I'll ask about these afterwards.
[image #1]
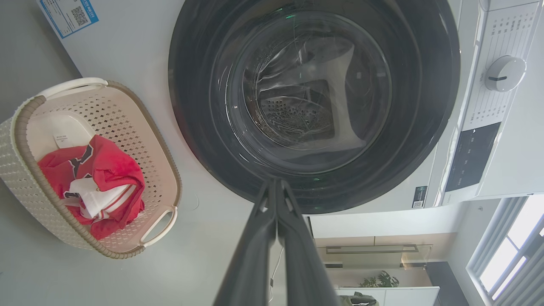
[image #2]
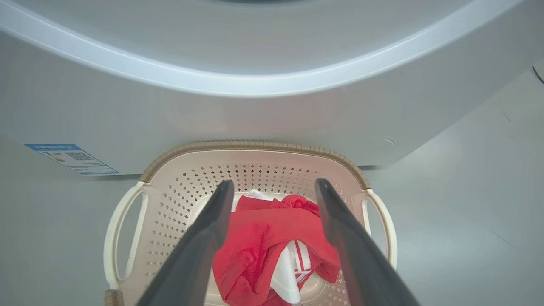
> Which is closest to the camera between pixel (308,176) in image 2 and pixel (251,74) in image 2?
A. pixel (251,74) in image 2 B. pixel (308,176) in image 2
A
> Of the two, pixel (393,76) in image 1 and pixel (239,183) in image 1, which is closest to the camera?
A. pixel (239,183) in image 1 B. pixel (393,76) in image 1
B
